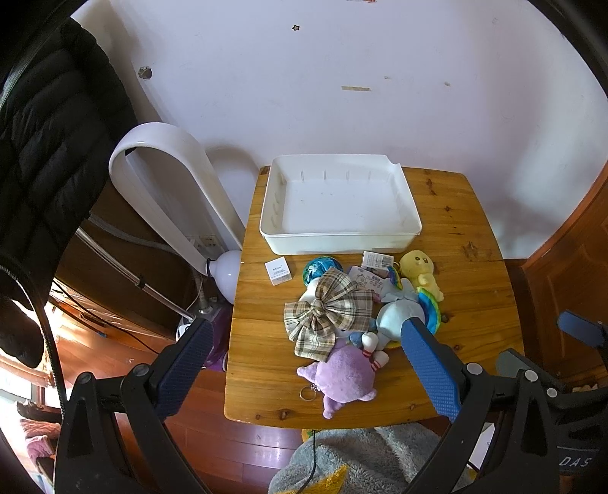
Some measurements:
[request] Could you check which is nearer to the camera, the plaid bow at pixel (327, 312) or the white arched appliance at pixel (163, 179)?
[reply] Closer: the plaid bow
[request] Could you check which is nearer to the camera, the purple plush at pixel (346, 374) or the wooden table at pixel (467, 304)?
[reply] Closer: the purple plush
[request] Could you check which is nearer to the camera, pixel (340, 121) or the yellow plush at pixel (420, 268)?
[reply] Closer: the yellow plush at pixel (420, 268)
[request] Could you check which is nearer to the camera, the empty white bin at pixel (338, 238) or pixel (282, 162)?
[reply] Closer: the empty white bin at pixel (338, 238)
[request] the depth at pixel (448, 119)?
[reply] Pixel (448, 119) sits about 422 millimeters away.
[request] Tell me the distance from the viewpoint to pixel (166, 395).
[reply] I'd estimate 64 millimeters.
